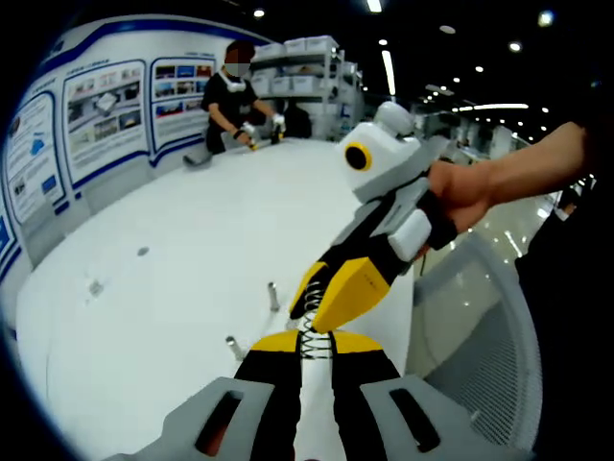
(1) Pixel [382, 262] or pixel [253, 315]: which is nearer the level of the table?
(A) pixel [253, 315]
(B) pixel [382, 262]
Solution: A
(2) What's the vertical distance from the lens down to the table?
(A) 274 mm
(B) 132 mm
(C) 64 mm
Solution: A
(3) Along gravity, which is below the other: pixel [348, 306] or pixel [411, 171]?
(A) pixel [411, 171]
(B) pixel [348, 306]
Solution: B
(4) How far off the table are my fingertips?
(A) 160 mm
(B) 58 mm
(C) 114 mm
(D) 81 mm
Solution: A
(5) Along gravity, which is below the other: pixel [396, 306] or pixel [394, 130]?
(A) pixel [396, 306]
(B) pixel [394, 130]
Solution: A
